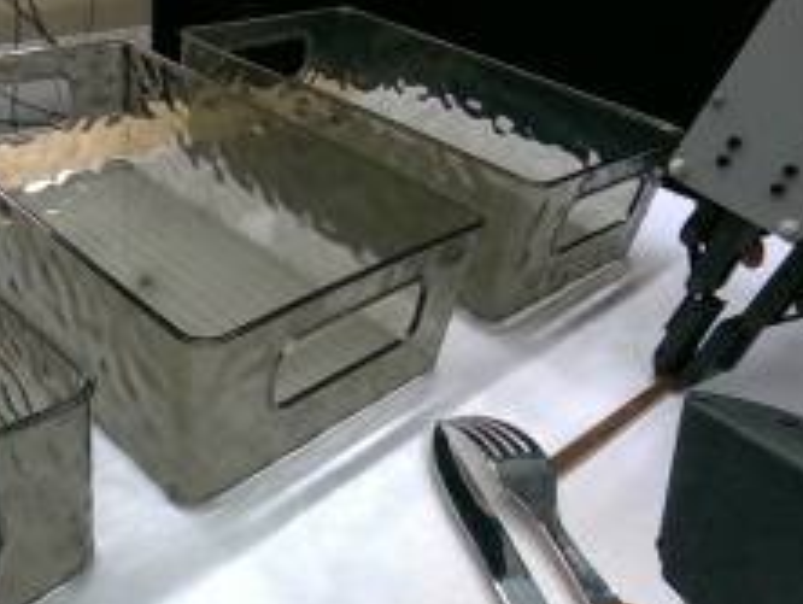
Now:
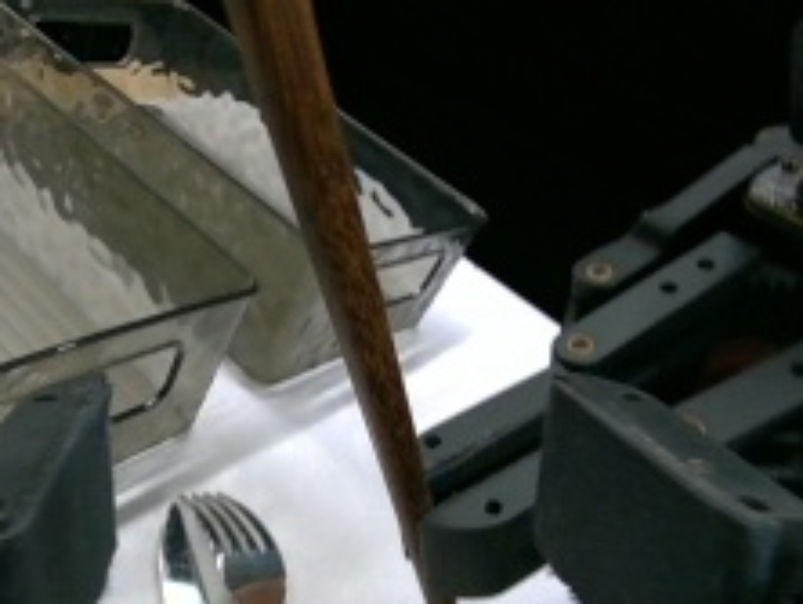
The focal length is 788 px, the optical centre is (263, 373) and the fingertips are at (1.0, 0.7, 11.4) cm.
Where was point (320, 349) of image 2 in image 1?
[538, 283]
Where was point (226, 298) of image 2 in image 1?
[457, 233]
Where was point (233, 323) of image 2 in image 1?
[466, 256]
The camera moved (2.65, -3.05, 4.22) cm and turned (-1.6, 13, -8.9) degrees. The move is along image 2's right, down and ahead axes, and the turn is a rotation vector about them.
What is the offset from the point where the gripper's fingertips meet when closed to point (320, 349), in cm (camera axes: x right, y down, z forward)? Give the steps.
Same point in image 1: (538, 283)
Lens distortion: small
Without the rotation = (538, 283) rotated by (1.6, -13, 8.9) degrees = (362, 294)
Shift in y = 294 - 349 = -55 px
Pixels from centre = 294 - 373 = -79 px
Depth = (focal length × move down - pixels from centre × move ahead) / shift = (788 × (-3.05) - (-79) × 4.22) / (-55) = (-2403.4 - (-333.38)) / (-55) = -2070.02 / (-55) = 37.6 cm
Right of the camera = (x - centre x) × depth / focal length = (320 - 263) × 37.6 / 788 = 2.7 cm
Down from the camera = (y - centre y) × depth / focal length = (349 - 373) × 37.6 / 788 = -1.1 cm
Offset = (right, down, depth) - fingertips = (2.7, -1.1, 37.6) - (1.0, 0.7, 11.4) = (1.7, -1.8, 26.2) cm
Between the fingers? no
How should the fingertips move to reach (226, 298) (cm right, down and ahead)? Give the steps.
Same point in image 1: (457, 233)
Lens distortion: small
Without the rotation = (457, 233) rotated by (1.6, -13, 8.9) degrees = (296, 232)
Shift in x = 296 - 226 = 70 px
Pixels from centre = 296 - 263 = 33 px
Depth = (focal length × move right - pixels from centre × move ahead) / shift = (788 × 2.65 - 33 × 4.22) / 70 = (2088.2 - 139.26) / 70 = 1948.94 / 70 = 27.8 cm
Right of the camera = (x - centre x) × depth / focal length = (226 - 263) × 27.8 / 788 = -1.3 cm
Down from the camera = (y - centre y) × depth / focal length = (298 - 373) × 27.8 / 788 = -2.6 cm
Offset = (right, down, depth) - fingertips = (-1.3, -2.6, 27.8) - (1.0, 0.7, 11.4) = (-2.3, -3.3, 16.4) cm
Between the fingers? no
